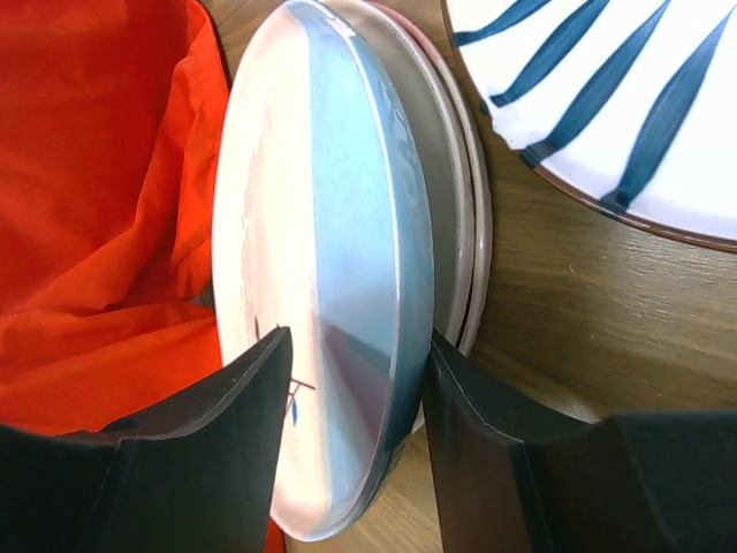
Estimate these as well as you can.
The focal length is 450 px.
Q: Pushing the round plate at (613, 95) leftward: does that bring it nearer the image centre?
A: Yes.
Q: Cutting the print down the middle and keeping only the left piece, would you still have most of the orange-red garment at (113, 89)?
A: Yes.
